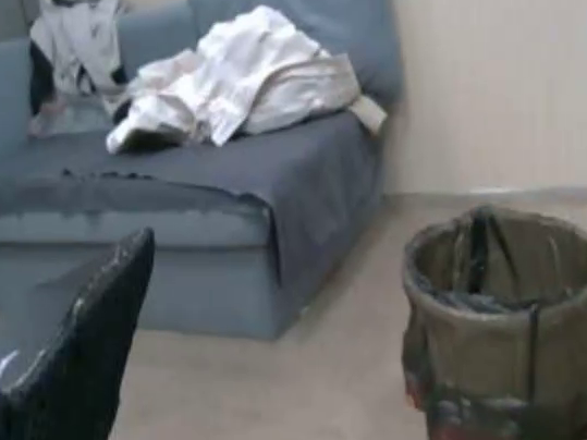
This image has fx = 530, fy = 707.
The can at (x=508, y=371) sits 0.57 metres from the camera.
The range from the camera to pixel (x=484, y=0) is 1.54 metres.
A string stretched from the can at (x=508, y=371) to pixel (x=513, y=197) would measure 1.13 metres.
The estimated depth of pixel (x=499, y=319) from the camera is 0.55 metres.
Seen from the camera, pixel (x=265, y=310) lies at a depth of 1.15 metres.
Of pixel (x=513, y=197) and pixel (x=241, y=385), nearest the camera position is pixel (x=241, y=385).
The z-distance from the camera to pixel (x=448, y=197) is 1.69 metres.
